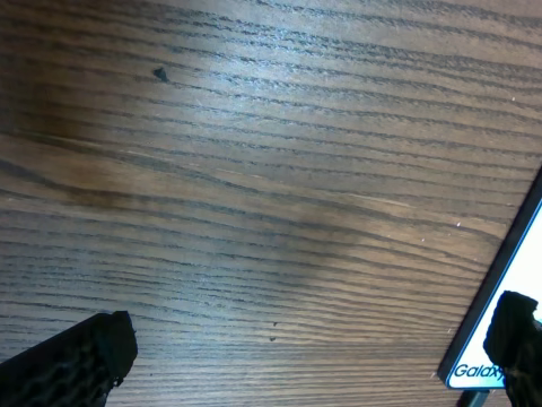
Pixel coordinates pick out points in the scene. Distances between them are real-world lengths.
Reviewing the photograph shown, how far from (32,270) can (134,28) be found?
8.3cm

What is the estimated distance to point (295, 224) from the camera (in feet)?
0.465

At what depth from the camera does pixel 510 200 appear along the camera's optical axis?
166 millimetres

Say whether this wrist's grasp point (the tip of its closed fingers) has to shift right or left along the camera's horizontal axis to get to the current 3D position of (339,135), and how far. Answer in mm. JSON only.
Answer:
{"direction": "right", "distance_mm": 19}

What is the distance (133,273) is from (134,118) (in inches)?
2.13

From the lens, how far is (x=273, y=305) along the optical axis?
0.153 metres

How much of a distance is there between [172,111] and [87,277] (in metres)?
0.064

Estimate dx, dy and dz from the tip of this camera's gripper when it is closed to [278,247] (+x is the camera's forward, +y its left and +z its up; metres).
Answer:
(0.049, 0.003, 0.017)

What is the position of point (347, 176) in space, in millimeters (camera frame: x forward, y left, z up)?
(140, -29, 10)

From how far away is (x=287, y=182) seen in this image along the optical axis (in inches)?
5.30

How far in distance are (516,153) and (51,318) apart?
0.198 meters

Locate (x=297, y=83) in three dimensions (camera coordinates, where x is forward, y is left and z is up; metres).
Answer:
(0.122, -0.009, 0.040)

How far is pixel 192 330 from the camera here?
14.8cm

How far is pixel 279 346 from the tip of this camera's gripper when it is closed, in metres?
0.074

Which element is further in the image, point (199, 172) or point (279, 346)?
point (279, 346)

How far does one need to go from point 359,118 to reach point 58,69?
95mm

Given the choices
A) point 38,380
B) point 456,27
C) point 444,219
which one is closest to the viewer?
point 38,380

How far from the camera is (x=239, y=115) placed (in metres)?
0.121

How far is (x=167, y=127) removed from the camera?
11.7 centimetres

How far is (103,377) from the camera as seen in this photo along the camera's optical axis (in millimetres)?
84

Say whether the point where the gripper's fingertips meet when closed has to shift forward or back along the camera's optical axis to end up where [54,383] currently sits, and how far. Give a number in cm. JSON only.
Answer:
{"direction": "back", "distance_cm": 2.6}

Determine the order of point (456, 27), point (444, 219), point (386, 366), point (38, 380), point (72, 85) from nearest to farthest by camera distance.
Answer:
point (38, 380) < point (72, 85) < point (456, 27) < point (444, 219) < point (386, 366)

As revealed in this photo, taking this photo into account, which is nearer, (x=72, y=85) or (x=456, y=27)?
(x=72, y=85)

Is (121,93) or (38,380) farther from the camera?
(121,93)

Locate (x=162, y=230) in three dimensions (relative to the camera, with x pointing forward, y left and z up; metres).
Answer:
(0.129, 0.037, -0.009)

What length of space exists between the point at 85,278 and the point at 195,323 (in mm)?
44

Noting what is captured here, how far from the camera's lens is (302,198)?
138 mm
